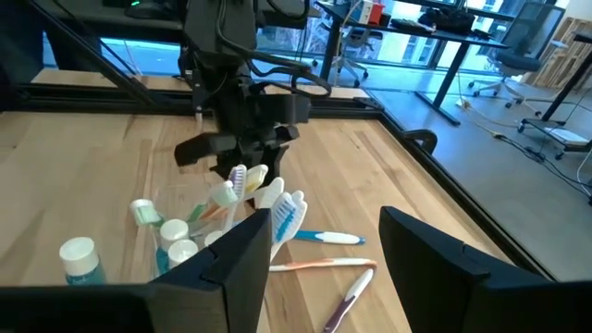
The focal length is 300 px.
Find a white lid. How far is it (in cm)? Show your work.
Position in the image: (79, 255)
Edges: (73, 238), (85, 273)
Size in pixels = √((85 − 73)² + (273 − 238)²) = 37 px
Actual size ≈ 2.9 cm
Depth = focal length × actual size / size in pixels = 300 × 2.9 / 37 = 23.5 cm
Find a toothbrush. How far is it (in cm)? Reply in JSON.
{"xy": [358, 287], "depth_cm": 34.3}
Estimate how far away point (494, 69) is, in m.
4.016
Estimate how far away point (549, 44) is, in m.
3.784
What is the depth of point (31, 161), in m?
0.408
